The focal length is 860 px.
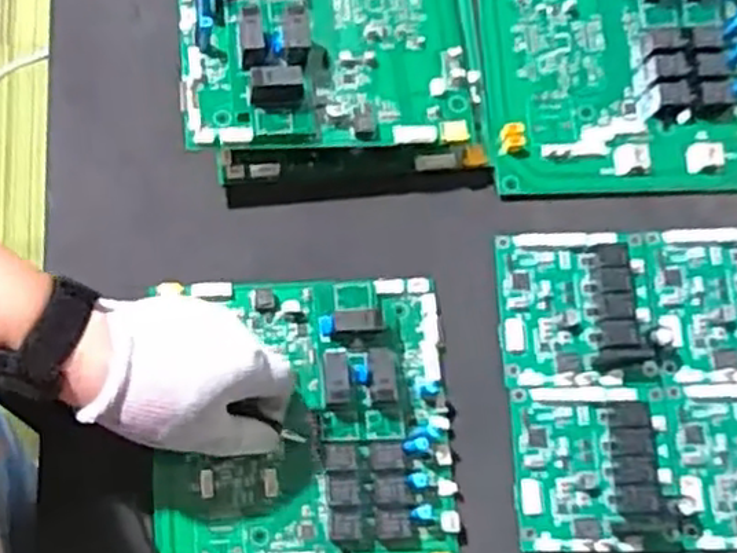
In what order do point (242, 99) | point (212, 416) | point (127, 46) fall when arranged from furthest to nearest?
1. point (127, 46)
2. point (242, 99)
3. point (212, 416)

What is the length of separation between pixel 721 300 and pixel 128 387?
361 millimetres

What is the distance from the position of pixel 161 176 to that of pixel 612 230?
280 millimetres

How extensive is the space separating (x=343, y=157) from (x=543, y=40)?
152 millimetres

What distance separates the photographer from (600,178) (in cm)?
57.7

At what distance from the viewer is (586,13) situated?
60.7 centimetres

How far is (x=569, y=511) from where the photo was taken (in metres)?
0.518

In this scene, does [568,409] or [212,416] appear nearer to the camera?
[212,416]

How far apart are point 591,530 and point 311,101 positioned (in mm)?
294

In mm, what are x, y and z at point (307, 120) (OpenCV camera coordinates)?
(-38, -91, 511)

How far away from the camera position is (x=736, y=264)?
1.871 ft

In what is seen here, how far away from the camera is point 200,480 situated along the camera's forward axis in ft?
1.582

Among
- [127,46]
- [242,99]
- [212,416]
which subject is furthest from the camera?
[127,46]

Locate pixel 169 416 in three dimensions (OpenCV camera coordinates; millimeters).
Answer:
(-96, 67, 403)

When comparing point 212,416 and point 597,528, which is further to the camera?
point 597,528

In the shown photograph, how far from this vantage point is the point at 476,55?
1.896 ft

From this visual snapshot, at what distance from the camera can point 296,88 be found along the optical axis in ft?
1.681

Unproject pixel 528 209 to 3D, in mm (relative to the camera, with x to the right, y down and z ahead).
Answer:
(94, -40, 564)

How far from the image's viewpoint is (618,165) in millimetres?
582

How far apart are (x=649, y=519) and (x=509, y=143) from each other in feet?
0.768

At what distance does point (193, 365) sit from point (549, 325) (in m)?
0.233

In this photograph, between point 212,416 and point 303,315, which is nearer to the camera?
point 212,416

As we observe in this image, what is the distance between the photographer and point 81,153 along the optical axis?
1.754 feet
